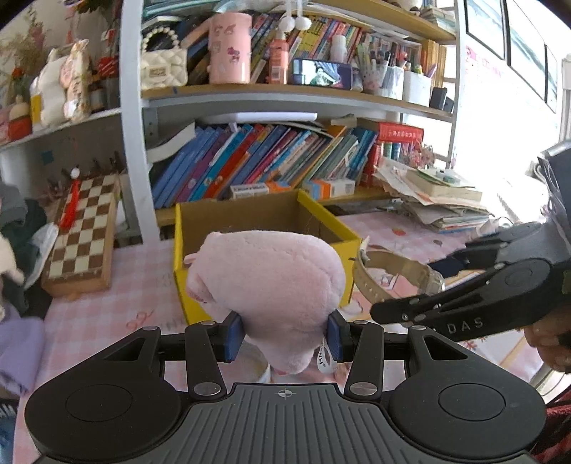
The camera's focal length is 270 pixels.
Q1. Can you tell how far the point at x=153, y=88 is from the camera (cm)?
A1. 41.7 cm

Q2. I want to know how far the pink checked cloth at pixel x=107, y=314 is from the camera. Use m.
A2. 0.348 m

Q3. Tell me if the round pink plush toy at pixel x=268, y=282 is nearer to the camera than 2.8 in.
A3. No

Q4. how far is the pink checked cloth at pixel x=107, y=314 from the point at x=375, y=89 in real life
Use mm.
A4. 758 mm

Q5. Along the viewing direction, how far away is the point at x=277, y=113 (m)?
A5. 0.498 m

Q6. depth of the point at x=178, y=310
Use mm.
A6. 376 mm

